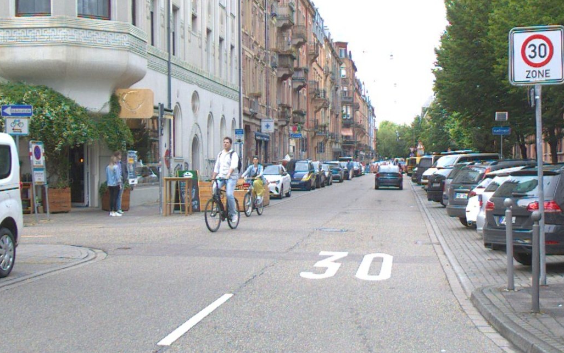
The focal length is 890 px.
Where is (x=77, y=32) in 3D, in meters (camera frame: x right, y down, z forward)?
(-5.93, -3.98, 25.92)

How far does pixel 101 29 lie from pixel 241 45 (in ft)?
77.4

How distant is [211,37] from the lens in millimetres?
42670

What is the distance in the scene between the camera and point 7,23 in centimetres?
2593

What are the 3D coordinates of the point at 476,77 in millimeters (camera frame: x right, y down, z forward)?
(9786, -4738, 44105)

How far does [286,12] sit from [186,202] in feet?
134

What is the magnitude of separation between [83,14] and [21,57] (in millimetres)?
2237

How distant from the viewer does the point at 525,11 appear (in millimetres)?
27766

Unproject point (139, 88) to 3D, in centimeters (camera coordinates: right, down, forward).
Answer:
(-487, -287, 3053)

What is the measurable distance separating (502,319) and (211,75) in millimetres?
34972

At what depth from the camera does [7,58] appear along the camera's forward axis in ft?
85.2

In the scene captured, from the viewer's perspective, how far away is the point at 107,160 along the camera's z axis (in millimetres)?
27916

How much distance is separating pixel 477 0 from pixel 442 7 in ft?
13.4

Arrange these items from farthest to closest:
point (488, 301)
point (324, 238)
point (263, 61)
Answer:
1. point (263, 61)
2. point (324, 238)
3. point (488, 301)

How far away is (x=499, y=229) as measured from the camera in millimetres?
12646

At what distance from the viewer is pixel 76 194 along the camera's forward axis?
1194 inches

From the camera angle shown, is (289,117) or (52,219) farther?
(289,117)

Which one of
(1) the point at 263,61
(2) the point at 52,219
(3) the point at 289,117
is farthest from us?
(3) the point at 289,117

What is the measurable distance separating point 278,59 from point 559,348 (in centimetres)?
5821

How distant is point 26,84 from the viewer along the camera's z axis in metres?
26.4

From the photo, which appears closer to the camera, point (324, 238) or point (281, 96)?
point (324, 238)

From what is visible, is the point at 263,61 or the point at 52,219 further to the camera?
the point at 263,61

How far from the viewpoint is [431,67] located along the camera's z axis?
181 feet
